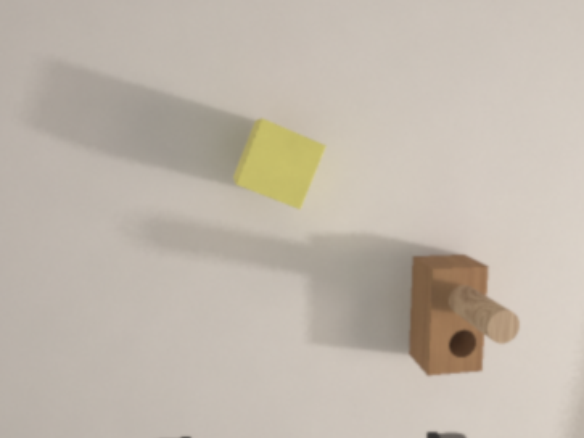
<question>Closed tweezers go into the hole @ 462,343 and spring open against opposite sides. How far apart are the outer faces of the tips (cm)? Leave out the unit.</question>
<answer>2.3</answer>
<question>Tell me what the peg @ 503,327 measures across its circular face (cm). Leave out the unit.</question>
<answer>2.3</answer>
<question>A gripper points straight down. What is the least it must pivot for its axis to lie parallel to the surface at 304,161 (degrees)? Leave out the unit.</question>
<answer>90</answer>
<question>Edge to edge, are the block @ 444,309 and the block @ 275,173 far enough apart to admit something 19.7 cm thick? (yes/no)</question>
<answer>No.</answer>
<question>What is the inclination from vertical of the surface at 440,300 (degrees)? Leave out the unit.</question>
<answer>87</answer>
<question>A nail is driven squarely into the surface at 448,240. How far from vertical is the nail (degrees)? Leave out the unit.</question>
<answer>0</answer>
